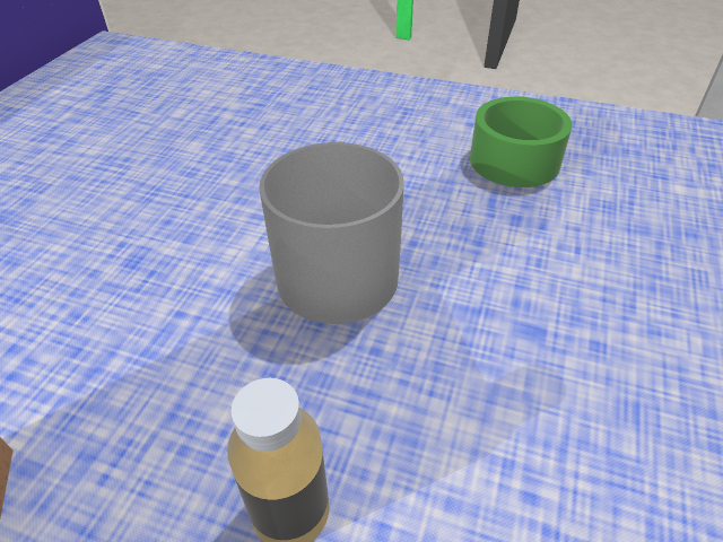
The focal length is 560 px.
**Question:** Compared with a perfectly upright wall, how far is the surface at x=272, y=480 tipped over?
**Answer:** Around 24 degrees.

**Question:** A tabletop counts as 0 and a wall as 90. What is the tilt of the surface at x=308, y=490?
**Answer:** Around 90 degrees.

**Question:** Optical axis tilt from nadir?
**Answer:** Around 45 degrees.

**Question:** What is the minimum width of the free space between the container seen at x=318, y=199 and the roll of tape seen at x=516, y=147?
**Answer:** Around 14.8 cm.

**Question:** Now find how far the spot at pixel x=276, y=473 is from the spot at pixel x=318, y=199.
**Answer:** Around 25.7 cm.

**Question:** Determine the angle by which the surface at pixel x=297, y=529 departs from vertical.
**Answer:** Around 0 degrees.

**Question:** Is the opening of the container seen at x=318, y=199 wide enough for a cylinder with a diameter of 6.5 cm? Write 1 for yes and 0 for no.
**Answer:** 1

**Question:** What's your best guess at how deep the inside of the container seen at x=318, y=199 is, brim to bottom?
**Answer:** Around 9.0 cm.

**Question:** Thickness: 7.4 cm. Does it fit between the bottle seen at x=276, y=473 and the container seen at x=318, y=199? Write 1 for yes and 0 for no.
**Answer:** 1

